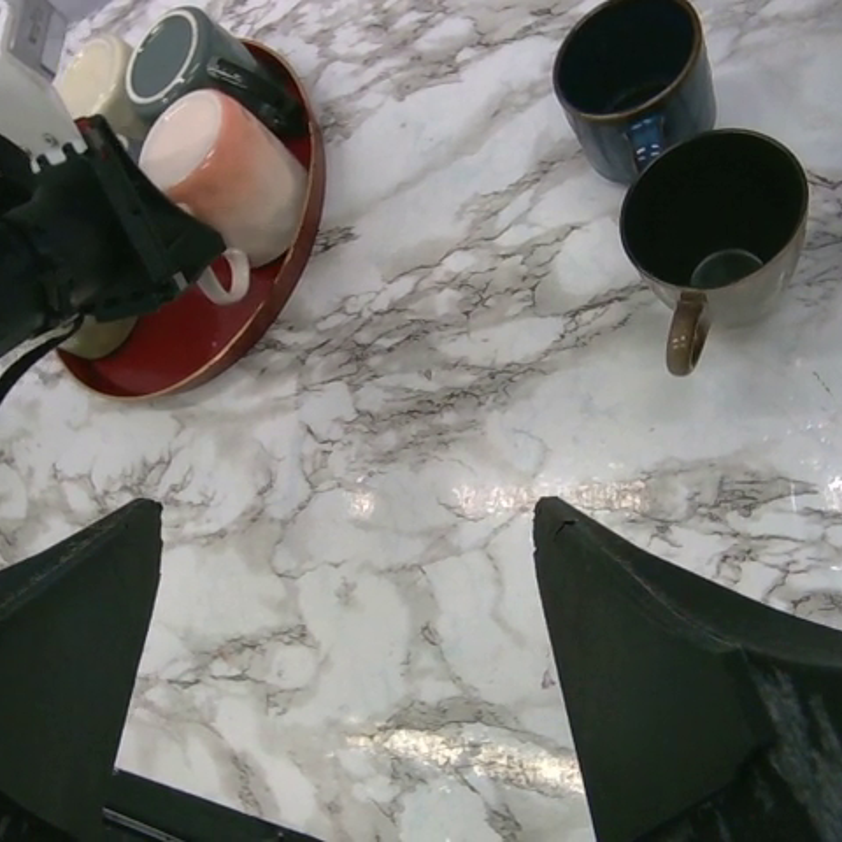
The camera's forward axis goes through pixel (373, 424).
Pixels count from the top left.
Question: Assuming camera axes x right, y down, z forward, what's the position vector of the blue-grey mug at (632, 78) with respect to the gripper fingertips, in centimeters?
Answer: (14.0, -19.8, 20.2)

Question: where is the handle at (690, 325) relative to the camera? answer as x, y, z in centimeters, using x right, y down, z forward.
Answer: (12.6, -3.9, 27.2)

